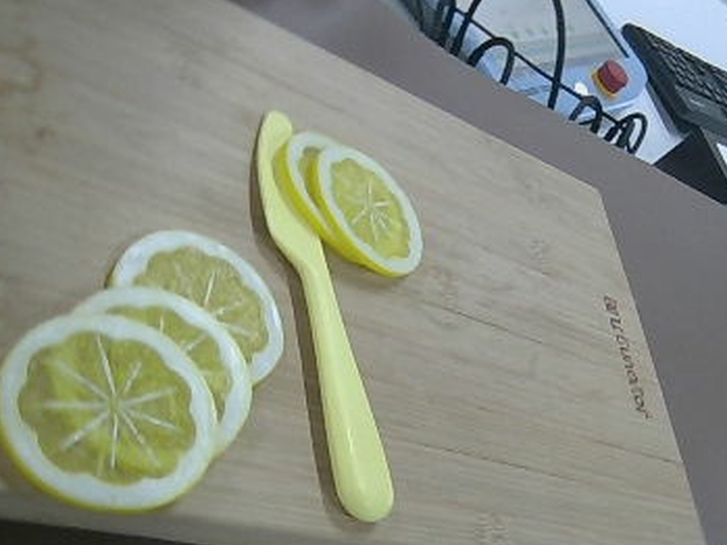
What's the distance from my viewpoint to the spot at pixel (211, 57)? [centimetres]
38.9 centimeters.

What's the distance from my viewpoint to the spot at pixel (619, 525)? [centimetres]
38.5 centimeters.

What's the distance from my viewpoint to the spot at pixel (367, 248)? [centimetres]
36.3 centimeters.

What's the distance from my viewpoint to the spot at pixel (267, 444)? [centimetres]
29.6 centimeters.

What's the distance from my viewpoint to the spot at pixel (90, 48)? [centimetres]
35.0 centimeters.

